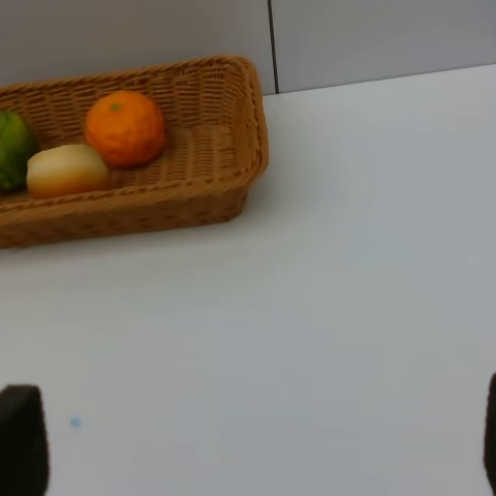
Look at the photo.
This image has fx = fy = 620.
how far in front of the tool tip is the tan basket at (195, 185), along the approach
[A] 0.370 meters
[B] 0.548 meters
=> [A] 0.370 meters
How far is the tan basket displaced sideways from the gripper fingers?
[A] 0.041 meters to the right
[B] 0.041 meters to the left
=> [B] 0.041 meters to the left
